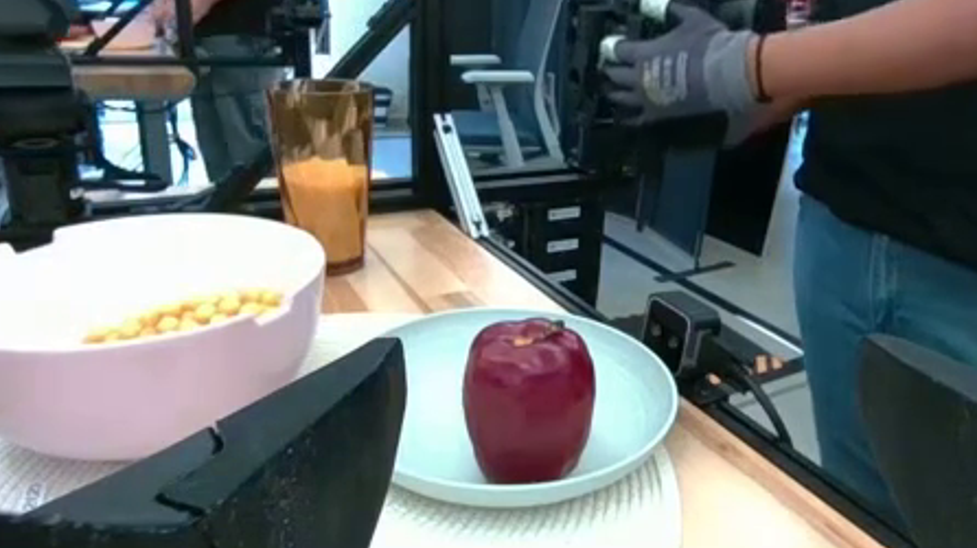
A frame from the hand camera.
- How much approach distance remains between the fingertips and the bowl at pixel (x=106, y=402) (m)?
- around 0.172 meters
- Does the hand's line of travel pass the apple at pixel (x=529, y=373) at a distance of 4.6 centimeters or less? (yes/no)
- no
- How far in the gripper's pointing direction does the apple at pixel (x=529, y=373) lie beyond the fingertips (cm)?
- around 18.9 centimeters
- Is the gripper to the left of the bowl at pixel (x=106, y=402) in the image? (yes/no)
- no
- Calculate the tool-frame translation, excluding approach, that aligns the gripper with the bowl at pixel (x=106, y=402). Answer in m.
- left: 0.215 meters, then down: 0.116 meters
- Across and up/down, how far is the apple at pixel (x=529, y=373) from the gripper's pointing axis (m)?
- left: 0.028 meters, then down: 0.110 meters
